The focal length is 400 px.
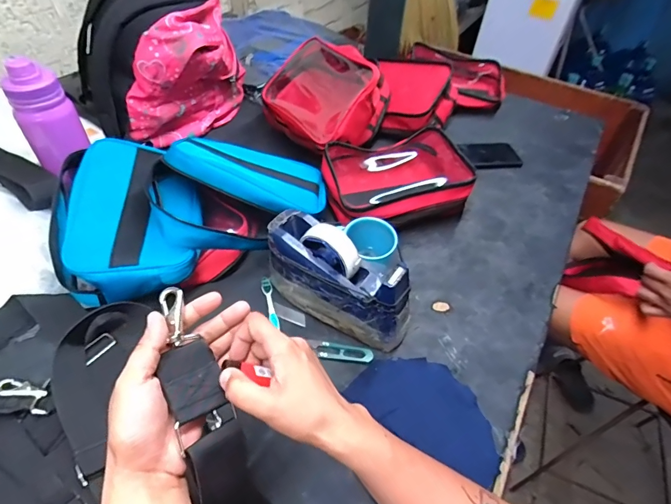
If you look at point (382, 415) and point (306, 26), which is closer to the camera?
point (382, 415)

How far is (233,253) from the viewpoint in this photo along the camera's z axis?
0.598 m

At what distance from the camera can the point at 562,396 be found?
1.345 m

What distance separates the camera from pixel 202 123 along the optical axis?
0.837m

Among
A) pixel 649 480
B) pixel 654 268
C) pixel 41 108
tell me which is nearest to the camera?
pixel 41 108

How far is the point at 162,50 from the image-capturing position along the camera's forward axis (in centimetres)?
65.4

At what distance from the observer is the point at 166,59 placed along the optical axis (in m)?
0.660

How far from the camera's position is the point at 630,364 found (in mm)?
746

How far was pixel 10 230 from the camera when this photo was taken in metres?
0.551

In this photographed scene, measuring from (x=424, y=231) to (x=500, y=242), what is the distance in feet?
0.424

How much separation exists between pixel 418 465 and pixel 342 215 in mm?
415

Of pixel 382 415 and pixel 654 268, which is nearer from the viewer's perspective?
pixel 382 415

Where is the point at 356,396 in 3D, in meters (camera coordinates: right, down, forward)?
(0.025, 0.171, 0.470)

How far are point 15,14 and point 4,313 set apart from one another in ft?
2.565

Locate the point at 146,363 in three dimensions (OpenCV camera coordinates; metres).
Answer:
(-0.134, 0.079, 0.283)

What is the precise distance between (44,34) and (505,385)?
4.061 ft

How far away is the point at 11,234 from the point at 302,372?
496 millimetres

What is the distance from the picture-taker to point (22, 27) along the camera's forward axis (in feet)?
3.022

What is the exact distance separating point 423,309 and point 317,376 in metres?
0.295

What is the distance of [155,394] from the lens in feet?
0.928

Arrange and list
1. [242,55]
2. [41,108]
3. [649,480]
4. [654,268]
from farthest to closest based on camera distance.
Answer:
[649,480], [242,55], [654,268], [41,108]

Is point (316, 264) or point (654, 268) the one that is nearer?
point (316, 264)

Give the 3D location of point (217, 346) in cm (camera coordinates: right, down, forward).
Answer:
(-10.3, 8.2, 34.8)
